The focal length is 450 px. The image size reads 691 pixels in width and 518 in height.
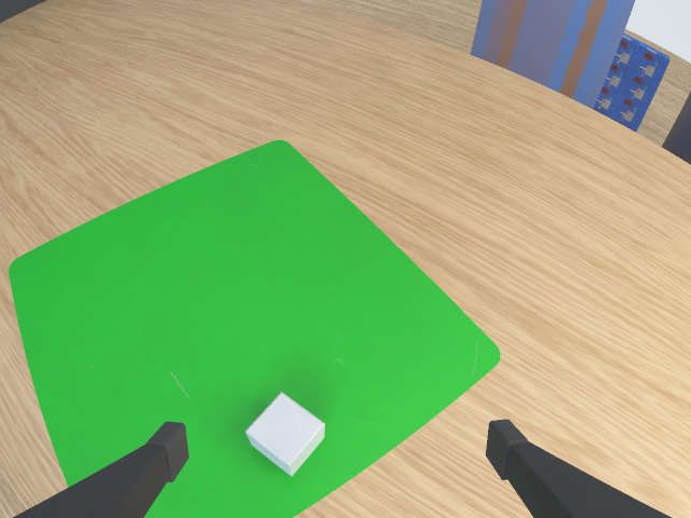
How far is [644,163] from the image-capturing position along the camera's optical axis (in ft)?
1.515

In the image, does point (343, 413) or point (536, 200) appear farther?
point (536, 200)

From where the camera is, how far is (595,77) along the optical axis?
108.7 centimetres

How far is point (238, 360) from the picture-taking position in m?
0.276

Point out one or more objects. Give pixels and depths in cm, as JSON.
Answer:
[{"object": "cube", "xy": [286, 433], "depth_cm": 21.9}]

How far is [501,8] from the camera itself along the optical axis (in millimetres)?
1126

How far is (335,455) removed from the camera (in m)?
0.241

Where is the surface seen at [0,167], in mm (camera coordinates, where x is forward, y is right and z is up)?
(388, -385, 103)

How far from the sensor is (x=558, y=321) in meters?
0.310

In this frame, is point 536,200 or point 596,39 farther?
point 596,39

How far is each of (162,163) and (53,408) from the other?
0.248m

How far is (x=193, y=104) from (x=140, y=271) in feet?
0.784

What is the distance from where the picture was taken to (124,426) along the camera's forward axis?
0.239m

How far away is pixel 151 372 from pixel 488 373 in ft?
0.727

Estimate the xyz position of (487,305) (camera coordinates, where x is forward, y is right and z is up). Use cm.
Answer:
(31.6, 10.4, -3.4)

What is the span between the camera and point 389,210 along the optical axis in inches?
14.61

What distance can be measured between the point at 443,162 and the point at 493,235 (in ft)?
0.324
